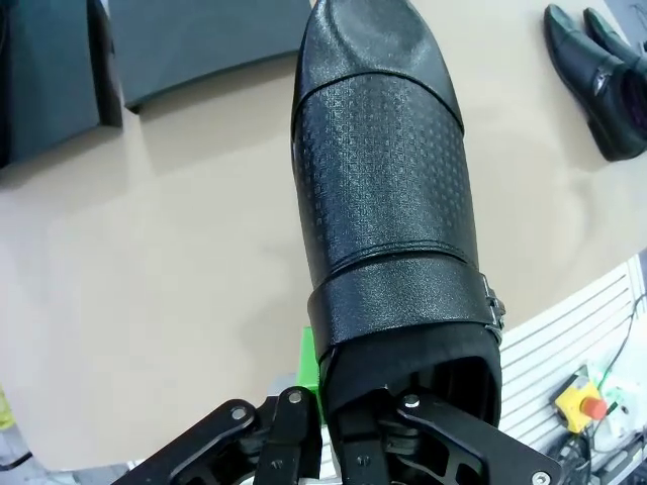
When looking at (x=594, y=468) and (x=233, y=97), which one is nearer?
(x=233, y=97)

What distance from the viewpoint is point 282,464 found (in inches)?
3.21

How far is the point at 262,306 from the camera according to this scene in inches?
14.83

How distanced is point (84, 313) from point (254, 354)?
206 millimetres

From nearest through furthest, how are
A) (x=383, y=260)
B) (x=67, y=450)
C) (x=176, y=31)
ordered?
(x=383, y=260), (x=176, y=31), (x=67, y=450)

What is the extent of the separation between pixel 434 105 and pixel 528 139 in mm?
379

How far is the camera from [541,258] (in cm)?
41.1

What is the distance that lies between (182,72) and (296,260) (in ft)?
0.746

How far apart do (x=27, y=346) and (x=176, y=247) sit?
0.252 meters

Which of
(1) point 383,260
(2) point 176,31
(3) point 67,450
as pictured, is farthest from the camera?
(3) point 67,450

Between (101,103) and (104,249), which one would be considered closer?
(101,103)

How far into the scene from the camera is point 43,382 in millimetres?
344

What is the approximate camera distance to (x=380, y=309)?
0.101 metres

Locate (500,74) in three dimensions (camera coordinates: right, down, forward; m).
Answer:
(0.241, -0.238, 0.423)

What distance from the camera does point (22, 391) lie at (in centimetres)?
33.8

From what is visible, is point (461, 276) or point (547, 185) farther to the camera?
point (547, 185)

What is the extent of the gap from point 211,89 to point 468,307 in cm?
38.7

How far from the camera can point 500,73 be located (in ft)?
1.387

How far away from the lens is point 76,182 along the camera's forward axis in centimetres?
36.3

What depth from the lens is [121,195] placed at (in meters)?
0.368

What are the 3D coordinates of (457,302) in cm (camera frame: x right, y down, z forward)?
(3.9, 1.6, 10.3)

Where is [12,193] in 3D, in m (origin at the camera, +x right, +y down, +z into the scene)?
(-0.407, -0.072, 0.351)

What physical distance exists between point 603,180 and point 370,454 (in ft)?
1.823
